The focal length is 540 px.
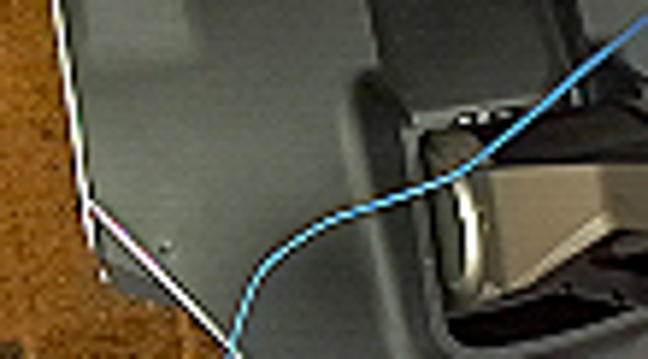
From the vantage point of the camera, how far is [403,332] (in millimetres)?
390

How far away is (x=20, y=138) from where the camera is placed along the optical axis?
649 mm

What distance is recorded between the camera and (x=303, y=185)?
39.5 cm

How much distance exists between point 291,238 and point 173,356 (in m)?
0.388

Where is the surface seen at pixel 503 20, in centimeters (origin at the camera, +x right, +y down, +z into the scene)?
(16.0, -14.2, 46.5)

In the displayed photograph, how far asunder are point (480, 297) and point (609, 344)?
0.168 meters

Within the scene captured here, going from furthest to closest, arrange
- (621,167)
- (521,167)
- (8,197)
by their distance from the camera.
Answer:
(8,197), (521,167), (621,167)

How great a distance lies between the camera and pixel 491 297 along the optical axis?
34.4 centimetres

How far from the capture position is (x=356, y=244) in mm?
393

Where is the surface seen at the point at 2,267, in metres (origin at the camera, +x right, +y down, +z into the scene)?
(-0.375, 0.103, 0.653)

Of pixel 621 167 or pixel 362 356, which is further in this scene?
pixel 362 356

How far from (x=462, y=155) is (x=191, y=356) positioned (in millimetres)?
502

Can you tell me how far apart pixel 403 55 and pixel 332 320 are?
0.223 meters

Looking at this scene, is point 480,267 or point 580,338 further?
point 580,338

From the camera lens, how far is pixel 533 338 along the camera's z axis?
1.280ft

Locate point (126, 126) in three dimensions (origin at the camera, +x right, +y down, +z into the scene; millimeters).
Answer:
(-140, -38, 389)

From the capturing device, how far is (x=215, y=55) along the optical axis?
0.400 m

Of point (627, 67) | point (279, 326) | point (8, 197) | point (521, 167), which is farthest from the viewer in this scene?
point (8, 197)

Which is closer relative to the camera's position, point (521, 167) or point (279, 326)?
point (521, 167)

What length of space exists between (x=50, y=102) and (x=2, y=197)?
12.2 centimetres

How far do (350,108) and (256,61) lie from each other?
0.079 m

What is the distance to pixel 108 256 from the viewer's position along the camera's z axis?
1.267ft

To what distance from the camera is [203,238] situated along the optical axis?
0.384 m
